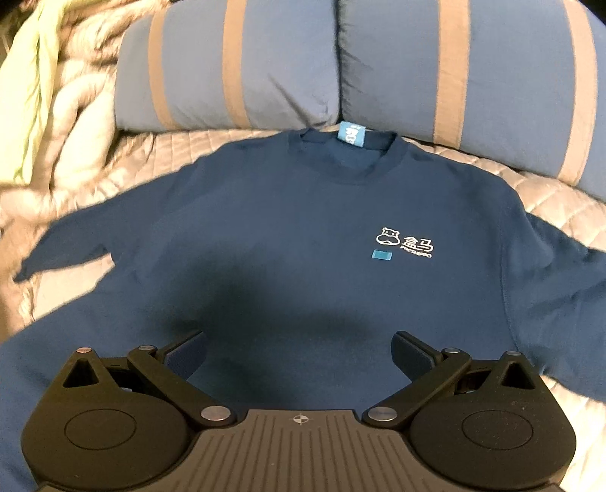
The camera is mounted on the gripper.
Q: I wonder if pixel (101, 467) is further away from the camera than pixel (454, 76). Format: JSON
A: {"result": false}
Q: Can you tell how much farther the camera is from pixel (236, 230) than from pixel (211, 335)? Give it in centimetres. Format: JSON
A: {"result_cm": 7.5}
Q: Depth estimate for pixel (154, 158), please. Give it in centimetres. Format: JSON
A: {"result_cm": 55.8}
